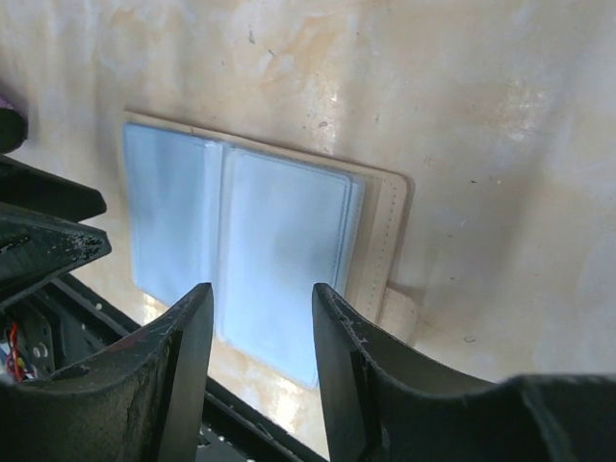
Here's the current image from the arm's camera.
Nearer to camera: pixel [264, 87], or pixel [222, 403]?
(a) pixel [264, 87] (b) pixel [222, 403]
a

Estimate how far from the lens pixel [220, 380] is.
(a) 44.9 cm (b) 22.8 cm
b

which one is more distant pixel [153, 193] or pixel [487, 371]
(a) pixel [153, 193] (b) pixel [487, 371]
a

